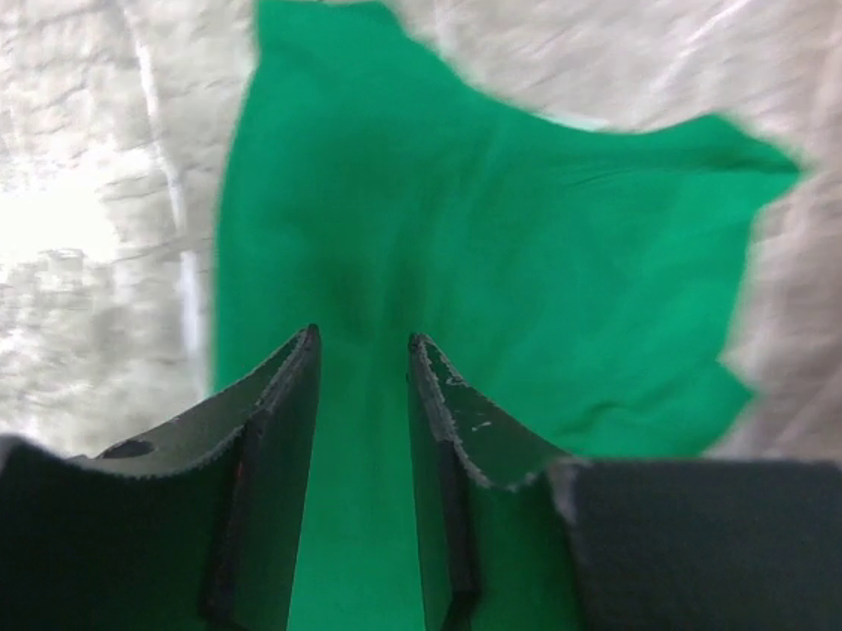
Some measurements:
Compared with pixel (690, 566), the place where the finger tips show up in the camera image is higher.
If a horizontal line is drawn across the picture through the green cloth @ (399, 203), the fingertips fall below it.
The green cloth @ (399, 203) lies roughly 0.062 m from the fingertips.
